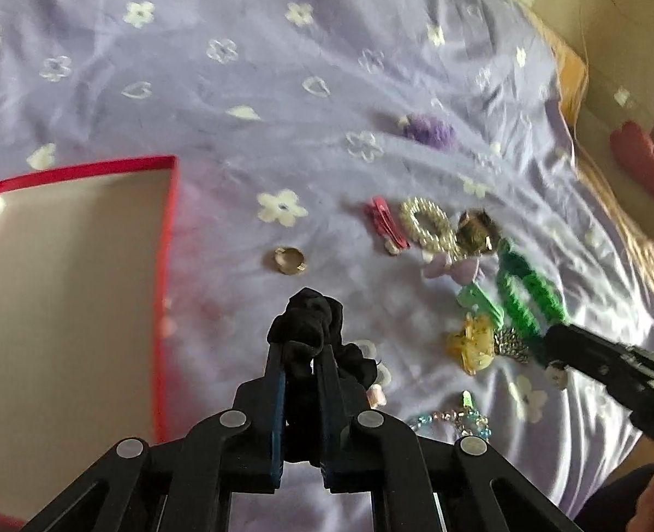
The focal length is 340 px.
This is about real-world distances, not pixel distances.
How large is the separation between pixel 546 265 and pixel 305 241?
289 millimetres

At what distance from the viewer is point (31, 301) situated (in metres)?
0.176

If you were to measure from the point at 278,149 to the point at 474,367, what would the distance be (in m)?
0.271

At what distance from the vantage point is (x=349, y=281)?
25.4 cm

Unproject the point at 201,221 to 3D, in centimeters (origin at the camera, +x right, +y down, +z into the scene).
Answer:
(-10.1, -3.6, 25.8)

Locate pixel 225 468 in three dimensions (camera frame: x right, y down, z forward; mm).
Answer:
(-22, 46, 63)

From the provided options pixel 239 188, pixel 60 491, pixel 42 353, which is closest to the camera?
pixel 60 491

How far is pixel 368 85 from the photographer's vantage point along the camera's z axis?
0.477m

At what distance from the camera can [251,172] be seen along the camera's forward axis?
303 millimetres

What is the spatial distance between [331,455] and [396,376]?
5.87 inches

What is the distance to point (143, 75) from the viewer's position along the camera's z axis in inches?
13.49

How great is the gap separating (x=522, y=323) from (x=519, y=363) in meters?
0.105

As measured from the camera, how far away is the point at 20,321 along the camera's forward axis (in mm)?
164

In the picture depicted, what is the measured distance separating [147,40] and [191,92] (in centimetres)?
13.0

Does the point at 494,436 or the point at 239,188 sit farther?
the point at 239,188

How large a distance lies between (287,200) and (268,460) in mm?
247

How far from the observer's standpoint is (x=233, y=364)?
191mm

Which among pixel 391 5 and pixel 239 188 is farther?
pixel 391 5

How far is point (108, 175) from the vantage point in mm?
254

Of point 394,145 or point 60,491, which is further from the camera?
point 394,145

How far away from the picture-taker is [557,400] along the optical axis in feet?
0.668

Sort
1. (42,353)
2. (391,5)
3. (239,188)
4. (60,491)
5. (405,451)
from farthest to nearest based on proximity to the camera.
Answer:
1. (391,5)
2. (239,188)
3. (42,353)
4. (60,491)
5. (405,451)

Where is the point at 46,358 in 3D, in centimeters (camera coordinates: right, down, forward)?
(-18.0, 6.0, 15.6)
